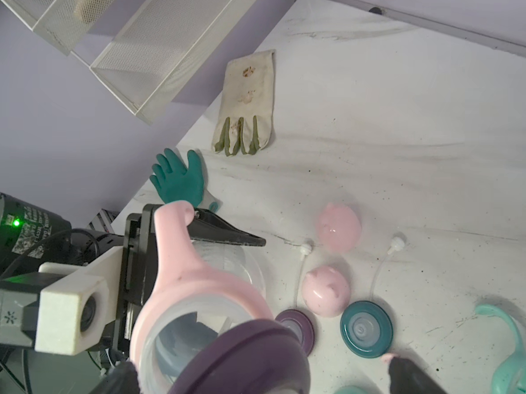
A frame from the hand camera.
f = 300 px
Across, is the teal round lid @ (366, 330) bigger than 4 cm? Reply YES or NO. YES
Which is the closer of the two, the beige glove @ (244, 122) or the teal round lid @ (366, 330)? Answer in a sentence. It looks like the teal round lid is nearer.
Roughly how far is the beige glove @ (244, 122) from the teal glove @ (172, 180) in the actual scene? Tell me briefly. Straight line: 19.7 cm.
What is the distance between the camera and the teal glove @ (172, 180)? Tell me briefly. About 65.8 cm.
